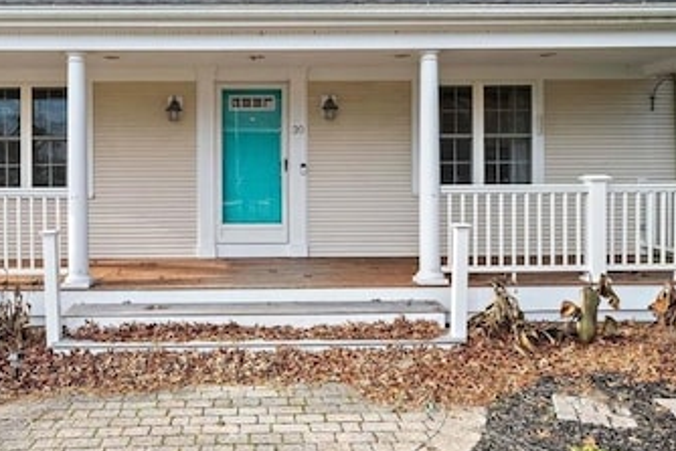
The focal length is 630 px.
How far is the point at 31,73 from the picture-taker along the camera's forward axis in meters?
7.57

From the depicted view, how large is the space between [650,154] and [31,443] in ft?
27.3

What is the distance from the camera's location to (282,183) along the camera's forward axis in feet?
26.9

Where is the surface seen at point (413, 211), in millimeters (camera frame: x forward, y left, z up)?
(8640, -966, 215)

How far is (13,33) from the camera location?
565cm

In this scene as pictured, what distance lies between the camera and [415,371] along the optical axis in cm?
547

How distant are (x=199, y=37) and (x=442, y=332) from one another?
12.0 ft

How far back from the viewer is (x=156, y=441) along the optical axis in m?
4.09

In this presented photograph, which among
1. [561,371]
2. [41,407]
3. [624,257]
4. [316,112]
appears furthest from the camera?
[316,112]

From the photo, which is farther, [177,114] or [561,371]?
[177,114]

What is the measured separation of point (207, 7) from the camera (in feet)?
18.9

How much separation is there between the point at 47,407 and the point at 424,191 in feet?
13.1

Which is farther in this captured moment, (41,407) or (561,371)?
(561,371)

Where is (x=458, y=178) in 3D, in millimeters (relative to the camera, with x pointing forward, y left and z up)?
(8743, -1564, 652)

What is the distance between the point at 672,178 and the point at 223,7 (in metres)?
6.59

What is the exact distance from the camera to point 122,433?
418cm

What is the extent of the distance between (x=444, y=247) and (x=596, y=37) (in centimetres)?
297

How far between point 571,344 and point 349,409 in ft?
8.42

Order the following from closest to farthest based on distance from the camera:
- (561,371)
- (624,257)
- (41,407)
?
(41,407) < (561,371) < (624,257)

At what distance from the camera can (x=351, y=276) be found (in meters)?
7.12

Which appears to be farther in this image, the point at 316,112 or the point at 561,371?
the point at 316,112

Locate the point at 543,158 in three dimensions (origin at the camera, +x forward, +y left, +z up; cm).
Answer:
(882, -267, 92)

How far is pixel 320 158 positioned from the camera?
27.2 feet
